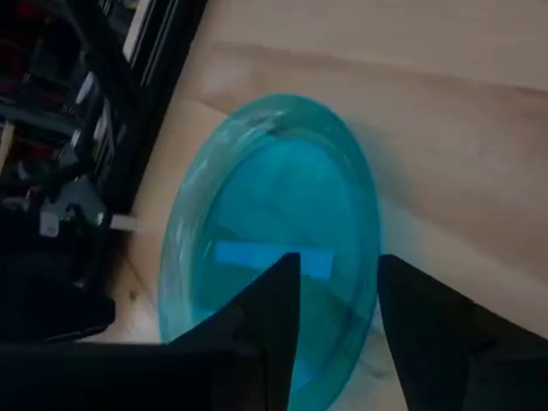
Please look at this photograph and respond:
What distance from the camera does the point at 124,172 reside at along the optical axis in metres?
0.34

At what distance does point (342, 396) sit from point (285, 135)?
12.5cm

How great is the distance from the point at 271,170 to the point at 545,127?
0.13m

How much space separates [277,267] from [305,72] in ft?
0.44

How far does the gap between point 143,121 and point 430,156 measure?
0.856ft

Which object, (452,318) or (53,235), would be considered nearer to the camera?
(452,318)

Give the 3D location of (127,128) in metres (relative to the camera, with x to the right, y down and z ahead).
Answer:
(-0.119, -0.063, 0.325)

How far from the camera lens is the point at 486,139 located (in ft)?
0.38

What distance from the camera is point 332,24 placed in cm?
18.9

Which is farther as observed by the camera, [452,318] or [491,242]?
[491,242]

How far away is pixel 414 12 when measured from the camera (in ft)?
0.49

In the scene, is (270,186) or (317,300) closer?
(317,300)

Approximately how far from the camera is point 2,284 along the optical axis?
0.532ft

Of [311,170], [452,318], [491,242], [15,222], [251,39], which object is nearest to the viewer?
[452,318]

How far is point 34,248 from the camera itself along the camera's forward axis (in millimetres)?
317

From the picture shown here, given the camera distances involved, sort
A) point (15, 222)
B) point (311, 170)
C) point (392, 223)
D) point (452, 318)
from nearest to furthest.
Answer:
1. point (452, 318)
2. point (392, 223)
3. point (311, 170)
4. point (15, 222)

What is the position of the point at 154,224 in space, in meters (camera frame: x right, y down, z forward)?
(-0.089, 0.015, 0.297)

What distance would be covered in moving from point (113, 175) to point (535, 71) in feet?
1.02

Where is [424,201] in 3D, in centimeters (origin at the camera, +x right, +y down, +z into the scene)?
(5.3, -0.1, 12.9)

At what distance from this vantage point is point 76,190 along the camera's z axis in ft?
1.18

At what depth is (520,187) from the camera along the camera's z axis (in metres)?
0.10

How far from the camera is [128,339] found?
288 mm

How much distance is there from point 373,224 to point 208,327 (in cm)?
9.4
